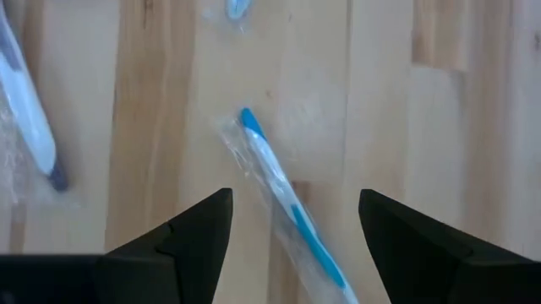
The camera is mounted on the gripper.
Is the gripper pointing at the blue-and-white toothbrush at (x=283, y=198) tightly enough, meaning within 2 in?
yes
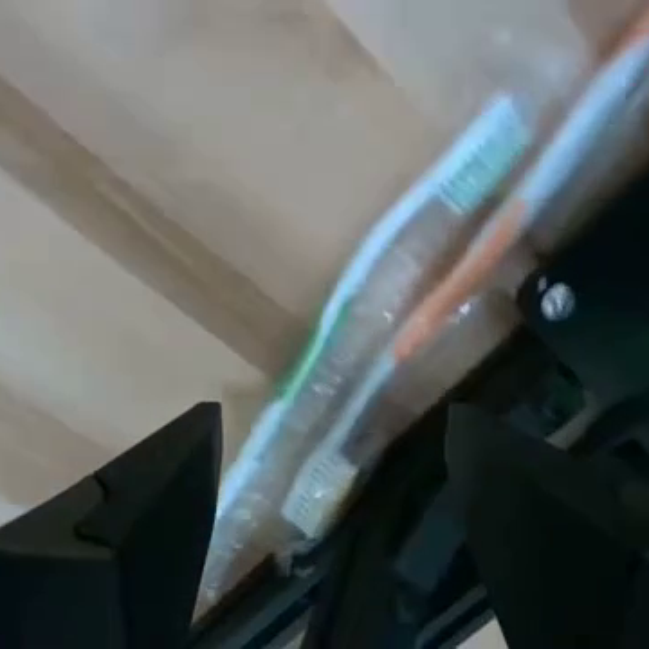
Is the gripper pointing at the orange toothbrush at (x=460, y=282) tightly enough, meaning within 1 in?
no
